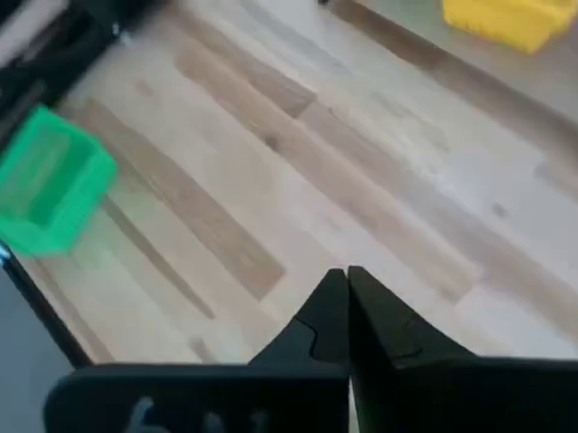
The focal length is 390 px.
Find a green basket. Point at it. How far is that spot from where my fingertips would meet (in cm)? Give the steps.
Where the fingertips would meet: at (343, 285), depth: about 10.9 cm
Green basket: at (35, 203), depth: about 50.6 cm
Forward = object depth - fingertip depth = 50.6 - 10.9 = 39.7 cm
Right of the fingertips: about -36.7 cm
Down from the fingertips: about -3.8 cm
Distance = sqrt(forward^2 + right^2 + down^2) = sqrt(39.7^2 + (-36.7)^2 + (-3.8)^2) = 54.2 cm
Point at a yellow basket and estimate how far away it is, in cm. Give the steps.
Pixel: (519, 23)
Opposite edges: (455, 26), (567, 26)
Size in the image = 567 - 455 = 112 px
Physical size: about 10.1 cm
Depth = focal length * physical size / size in the image = 390 * 10.1 / 112 = 35.2 cm
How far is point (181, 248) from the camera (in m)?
0.452
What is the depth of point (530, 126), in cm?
39.3
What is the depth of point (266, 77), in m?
0.474
